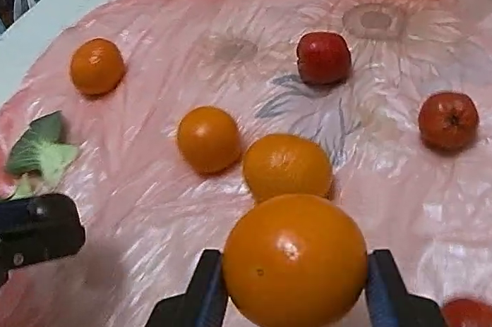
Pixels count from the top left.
Q1. If someone slid the orange fruit near (294, 258) over to the red fruit near (321, 51), would it travel up or down in the frame?
A1. up

Q2. Camera-relative depth: does the orange fruit near (294, 258) move closer or farther to get to the red fruit near (321, 51)?
A2. farther

Q3. Compared with 2 cm, is the red fruit near (321, 51) narrower?
A3. no

